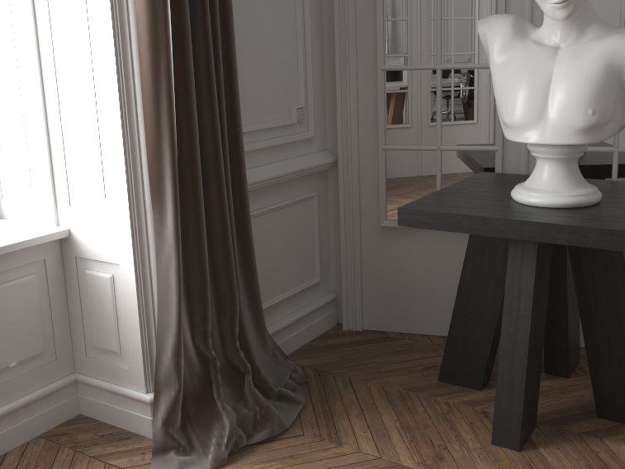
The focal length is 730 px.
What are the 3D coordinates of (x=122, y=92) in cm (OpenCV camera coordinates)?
(-58, -43, 223)

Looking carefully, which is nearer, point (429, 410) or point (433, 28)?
point (429, 410)

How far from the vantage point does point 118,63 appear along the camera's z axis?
7.26ft

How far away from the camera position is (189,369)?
2.42 metres

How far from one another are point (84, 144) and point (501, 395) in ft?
5.11

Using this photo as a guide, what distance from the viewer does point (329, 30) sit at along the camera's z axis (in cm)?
311

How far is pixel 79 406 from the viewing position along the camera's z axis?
2.68 metres

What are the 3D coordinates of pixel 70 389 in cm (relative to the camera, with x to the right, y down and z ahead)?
(-85, 55, 264)

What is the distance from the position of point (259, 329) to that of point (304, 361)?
1.25ft

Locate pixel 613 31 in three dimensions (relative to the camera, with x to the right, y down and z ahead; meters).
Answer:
(0.94, -0.63, 2.21)

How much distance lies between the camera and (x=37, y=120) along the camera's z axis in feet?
8.03

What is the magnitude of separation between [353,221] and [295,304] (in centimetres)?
44

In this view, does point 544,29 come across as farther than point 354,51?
No

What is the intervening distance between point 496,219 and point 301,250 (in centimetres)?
115

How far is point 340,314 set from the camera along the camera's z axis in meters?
3.42

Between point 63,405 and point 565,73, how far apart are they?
6.63 ft

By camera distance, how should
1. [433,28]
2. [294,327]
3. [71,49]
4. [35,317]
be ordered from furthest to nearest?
1. [294,327]
2. [433,28]
3. [35,317]
4. [71,49]

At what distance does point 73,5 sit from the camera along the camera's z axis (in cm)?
225

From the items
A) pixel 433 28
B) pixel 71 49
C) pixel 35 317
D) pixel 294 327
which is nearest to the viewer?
pixel 71 49

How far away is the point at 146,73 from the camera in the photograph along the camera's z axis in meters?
2.17

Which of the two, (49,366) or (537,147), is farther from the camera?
(49,366)

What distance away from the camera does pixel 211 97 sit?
2328 mm

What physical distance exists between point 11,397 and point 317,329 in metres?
1.31
